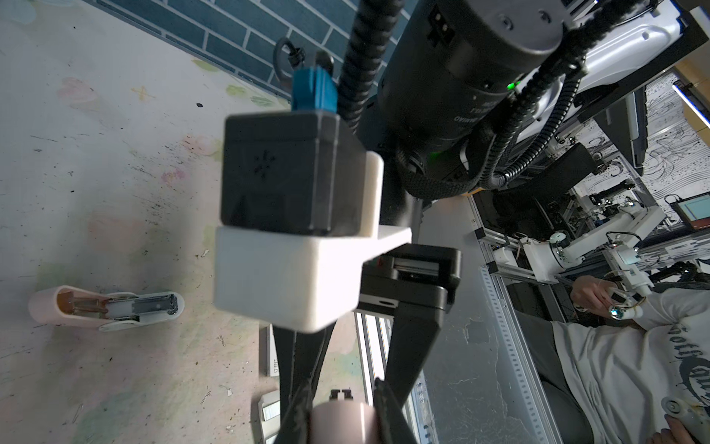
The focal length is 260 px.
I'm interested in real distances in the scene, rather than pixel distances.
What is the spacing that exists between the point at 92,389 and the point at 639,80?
57.3 centimetres

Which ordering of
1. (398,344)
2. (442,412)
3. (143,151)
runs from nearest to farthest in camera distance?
(398,344)
(143,151)
(442,412)

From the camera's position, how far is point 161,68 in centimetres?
38.1

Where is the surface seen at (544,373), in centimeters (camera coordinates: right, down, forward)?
(61.0, 45.7, 82.3)

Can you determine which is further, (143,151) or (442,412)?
(442,412)

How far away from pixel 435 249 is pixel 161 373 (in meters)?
0.28

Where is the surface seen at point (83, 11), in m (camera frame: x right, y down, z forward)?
(-0.361, -0.262, 0.346)

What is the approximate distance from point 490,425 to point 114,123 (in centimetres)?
75.5

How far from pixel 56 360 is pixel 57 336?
0.02m

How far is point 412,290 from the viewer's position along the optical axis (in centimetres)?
12.3

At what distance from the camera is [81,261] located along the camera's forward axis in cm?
22.9

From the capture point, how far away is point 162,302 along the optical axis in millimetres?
245

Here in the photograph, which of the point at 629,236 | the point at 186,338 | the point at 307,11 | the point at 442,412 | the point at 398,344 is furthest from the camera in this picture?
the point at 629,236

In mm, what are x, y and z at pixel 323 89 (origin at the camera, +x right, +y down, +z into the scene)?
(-9, -32, 69)

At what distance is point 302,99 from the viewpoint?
0.220 feet

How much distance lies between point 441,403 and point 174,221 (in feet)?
1.60

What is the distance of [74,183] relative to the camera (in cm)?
25.4

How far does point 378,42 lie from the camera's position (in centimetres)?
6.7

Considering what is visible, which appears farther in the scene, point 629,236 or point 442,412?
point 629,236

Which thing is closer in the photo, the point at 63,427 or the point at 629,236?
the point at 63,427

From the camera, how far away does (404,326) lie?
0.390ft

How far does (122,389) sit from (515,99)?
1.132 ft

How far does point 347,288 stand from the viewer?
66 mm
